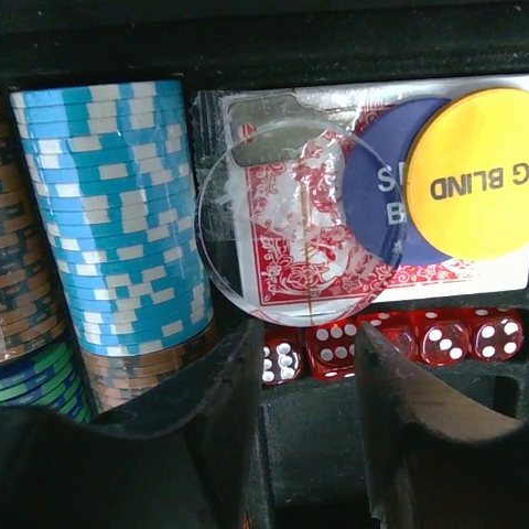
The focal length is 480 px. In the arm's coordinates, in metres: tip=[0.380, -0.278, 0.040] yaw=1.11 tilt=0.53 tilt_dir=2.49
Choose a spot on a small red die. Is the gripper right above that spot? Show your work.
Small red die: pixel (442, 330)
Spot straight below the gripper: (306, 329)
Offset right in the image ≈ 0.046 m
Offset up in the image ≈ -0.004 m
Image right, in the arm's axes = (cos(yaw), sin(yaw)) = (cos(1.11), sin(1.11)) = (0.445, 0.896)
Image up, in the arm's axes = (-sin(yaw), cos(yaw)) = (-0.896, 0.445)
Move = offset right * image right + offset up * image up = 0.046 * (0.445, 0.896) + (-0.004) * (-0.896, 0.445) = (0.024, 0.039) m
Target = tip + move = (0.380, -0.278) + (0.024, 0.039) = (0.404, -0.239) m
Length of the move = sqrt(0.024^2 + 0.039^2) = 0.046 m
Lined up (within 0.02 m)? 0.046 >= 0.02, so no
